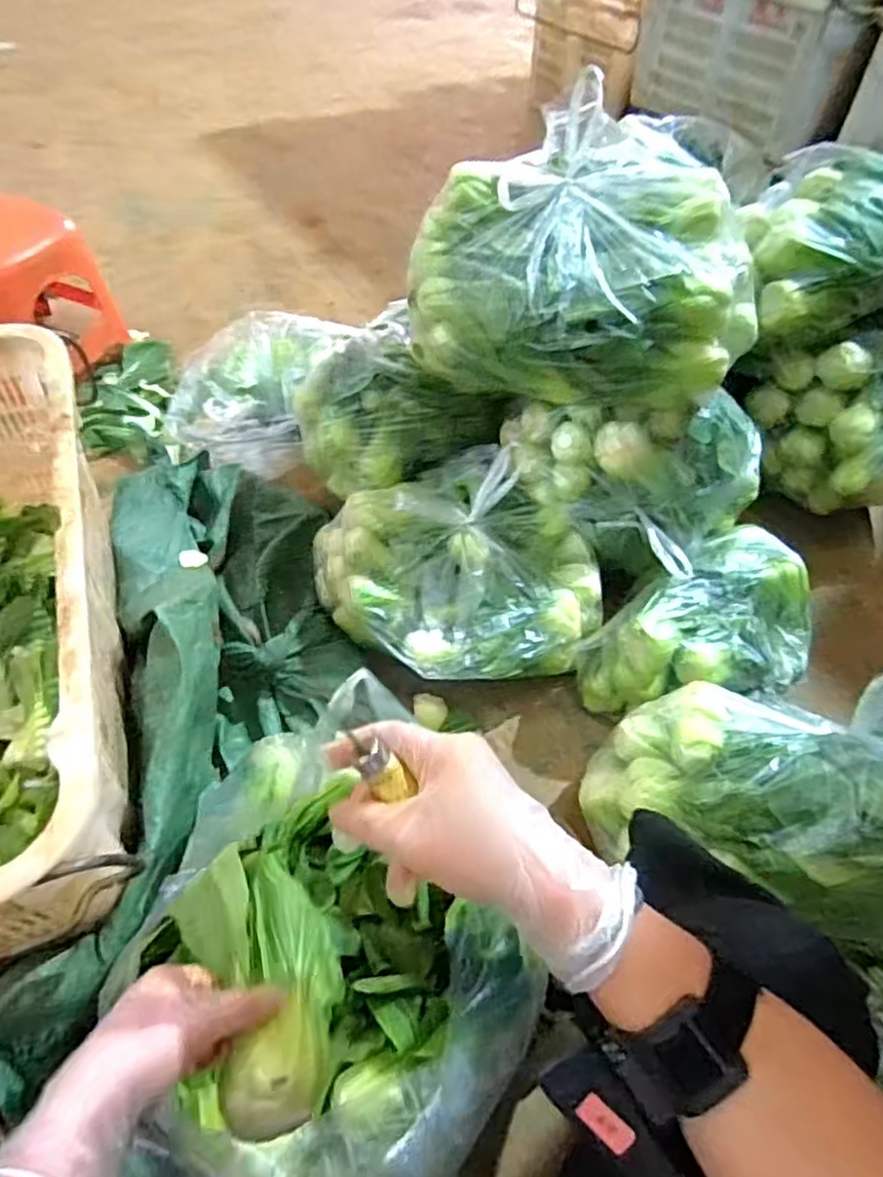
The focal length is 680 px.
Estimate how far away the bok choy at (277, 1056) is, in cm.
43.9
